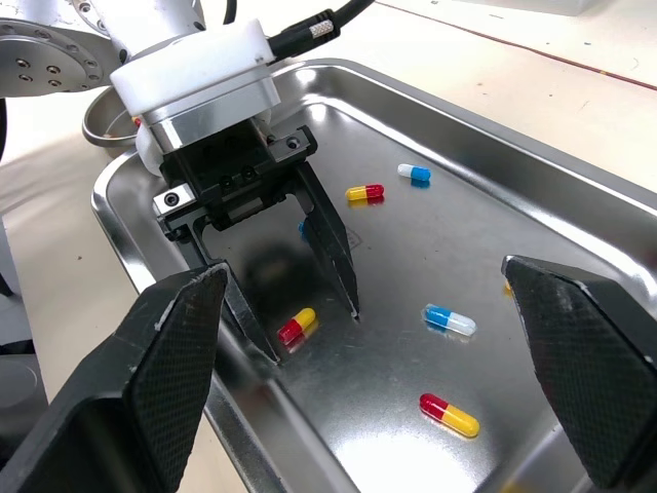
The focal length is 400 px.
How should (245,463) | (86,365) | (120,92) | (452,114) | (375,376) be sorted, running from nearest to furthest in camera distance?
(86,365) < (120,92) < (245,463) < (375,376) < (452,114)

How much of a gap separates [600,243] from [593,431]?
0.151m

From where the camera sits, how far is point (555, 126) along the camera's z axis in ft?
0.820

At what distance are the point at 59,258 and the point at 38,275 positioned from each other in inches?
0.59

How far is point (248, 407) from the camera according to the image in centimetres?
16.1

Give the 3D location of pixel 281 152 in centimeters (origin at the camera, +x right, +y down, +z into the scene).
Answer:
(-2.1, -4.0, 17.4)

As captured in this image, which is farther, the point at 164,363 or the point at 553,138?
the point at 553,138

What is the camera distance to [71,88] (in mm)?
211

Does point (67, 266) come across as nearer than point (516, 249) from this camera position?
No

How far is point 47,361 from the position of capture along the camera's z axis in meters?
0.202

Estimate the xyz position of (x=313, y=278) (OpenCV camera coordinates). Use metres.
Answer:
(-0.008, 0.017, 0.209)

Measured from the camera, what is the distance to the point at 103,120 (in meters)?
0.335

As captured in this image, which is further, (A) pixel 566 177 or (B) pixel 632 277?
(A) pixel 566 177

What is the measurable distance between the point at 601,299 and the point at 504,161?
0.558 feet

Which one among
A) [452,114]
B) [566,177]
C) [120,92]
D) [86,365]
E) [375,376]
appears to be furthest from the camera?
[452,114]

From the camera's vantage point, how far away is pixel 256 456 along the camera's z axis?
5.40 inches

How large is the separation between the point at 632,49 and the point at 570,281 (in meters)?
0.318

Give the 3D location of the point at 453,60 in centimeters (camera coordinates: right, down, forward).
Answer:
(10.0, -15.0, 32.2)

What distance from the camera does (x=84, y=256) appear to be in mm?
248

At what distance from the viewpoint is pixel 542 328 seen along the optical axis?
3.32 inches

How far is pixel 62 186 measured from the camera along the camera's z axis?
302 millimetres

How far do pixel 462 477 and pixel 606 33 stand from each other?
34.5 centimetres

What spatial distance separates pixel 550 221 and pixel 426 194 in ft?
0.219
